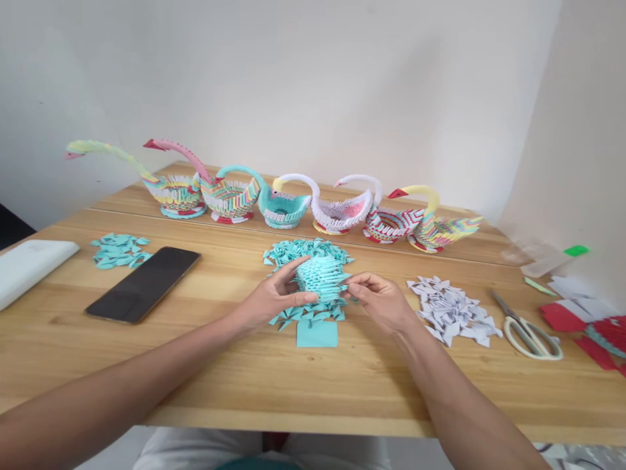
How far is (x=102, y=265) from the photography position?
0.350 m

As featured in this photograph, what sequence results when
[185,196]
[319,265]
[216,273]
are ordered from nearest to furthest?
1. [319,265]
2. [216,273]
3. [185,196]

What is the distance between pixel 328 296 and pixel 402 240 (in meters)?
0.400

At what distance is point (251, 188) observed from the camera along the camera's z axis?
0.445m

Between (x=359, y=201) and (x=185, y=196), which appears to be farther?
(x=359, y=201)

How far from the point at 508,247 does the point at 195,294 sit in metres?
0.842

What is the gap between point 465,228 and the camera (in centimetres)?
51.8

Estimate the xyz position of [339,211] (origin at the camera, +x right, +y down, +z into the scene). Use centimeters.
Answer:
(7.2, -8.4, 55.9)

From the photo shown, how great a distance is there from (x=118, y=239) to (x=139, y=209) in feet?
0.438

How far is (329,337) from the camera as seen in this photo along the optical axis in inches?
12.51

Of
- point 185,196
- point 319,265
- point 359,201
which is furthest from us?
point 359,201

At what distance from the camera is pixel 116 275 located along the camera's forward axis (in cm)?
34.0

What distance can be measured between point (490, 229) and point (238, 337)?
90.0 cm

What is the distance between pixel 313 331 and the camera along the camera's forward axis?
0.321 meters

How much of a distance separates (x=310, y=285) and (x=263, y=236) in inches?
10.15

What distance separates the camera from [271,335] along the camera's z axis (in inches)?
12.13

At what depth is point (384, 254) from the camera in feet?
1.767

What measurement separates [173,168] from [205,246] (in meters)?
0.500

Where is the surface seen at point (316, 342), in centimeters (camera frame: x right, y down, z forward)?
(0.6, 21.4, 31.0)

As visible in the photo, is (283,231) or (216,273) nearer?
(216,273)

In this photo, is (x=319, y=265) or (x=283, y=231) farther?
(x=283, y=231)

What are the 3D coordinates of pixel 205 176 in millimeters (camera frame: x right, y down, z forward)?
(-236, -172, 448)

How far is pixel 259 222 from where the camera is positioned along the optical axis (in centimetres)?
52.7
